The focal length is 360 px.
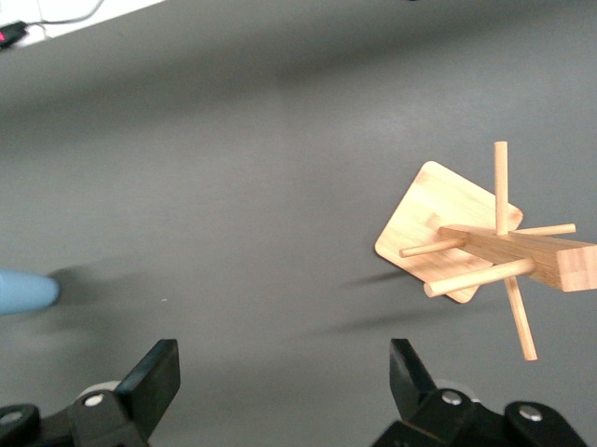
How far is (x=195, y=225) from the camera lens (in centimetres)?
60.3

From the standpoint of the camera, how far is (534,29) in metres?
0.513

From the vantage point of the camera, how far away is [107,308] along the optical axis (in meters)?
0.634

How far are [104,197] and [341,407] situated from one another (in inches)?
21.09

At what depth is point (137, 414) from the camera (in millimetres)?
116

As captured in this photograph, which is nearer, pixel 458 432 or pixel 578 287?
pixel 458 432

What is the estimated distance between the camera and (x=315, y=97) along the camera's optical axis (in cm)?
56.6

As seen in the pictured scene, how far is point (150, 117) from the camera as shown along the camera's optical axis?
61.1 centimetres

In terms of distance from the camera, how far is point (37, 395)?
26.05 inches

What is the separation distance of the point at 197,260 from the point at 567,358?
0.583m

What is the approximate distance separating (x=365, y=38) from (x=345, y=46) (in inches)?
1.23

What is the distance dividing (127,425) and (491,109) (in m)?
0.585

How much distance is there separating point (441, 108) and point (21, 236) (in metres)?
0.759

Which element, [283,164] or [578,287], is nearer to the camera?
[578,287]

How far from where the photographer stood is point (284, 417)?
58.8 cm

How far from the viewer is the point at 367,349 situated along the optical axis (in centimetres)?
56.4

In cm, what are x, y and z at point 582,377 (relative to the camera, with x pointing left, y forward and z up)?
(-40.6, 51.7, -22.1)

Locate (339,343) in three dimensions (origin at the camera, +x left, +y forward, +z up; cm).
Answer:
(-6.0, 57.1, -18.8)

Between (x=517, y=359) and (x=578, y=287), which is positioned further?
(x=517, y=359)

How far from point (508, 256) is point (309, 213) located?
32.9 centimetres

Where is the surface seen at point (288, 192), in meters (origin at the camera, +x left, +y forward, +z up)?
(0.020, 0.577, 0.052)

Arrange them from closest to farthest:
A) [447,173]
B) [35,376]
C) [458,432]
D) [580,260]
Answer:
[458,432], [580,260], [447,173], [35,376]

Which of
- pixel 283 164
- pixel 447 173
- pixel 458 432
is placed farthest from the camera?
pixel 283 164
